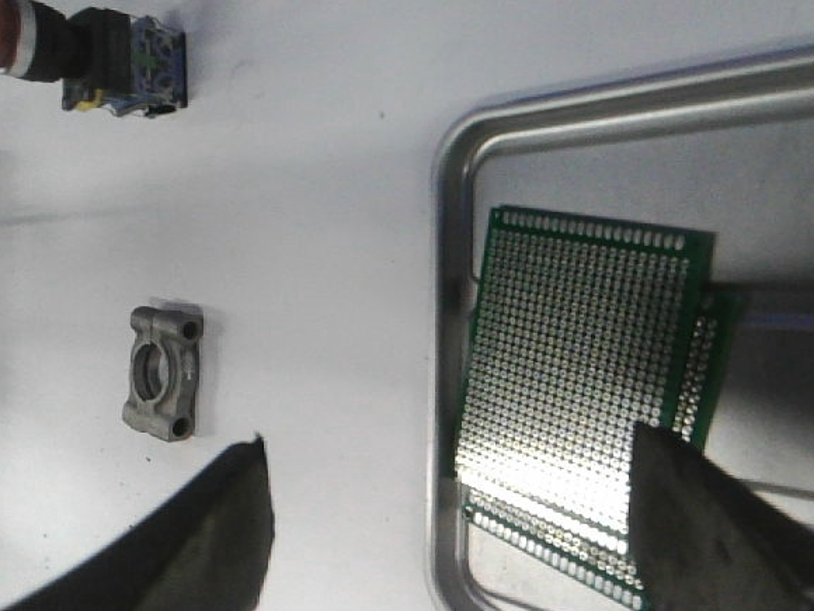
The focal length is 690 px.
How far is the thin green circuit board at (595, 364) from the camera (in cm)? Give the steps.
Physical size ~ 9.3 cm
Opposite edges: (562, 571), (619, 222)
Size in the image = sqrt((619 - 562)**2 + (571 - 222)**2) = 354 px
Depth = focal length * physical size / size in the image = 690 * 9.3 / 354 = 18.1 cm
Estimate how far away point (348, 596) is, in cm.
23.8
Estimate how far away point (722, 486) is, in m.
0.09
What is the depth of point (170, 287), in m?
0.31
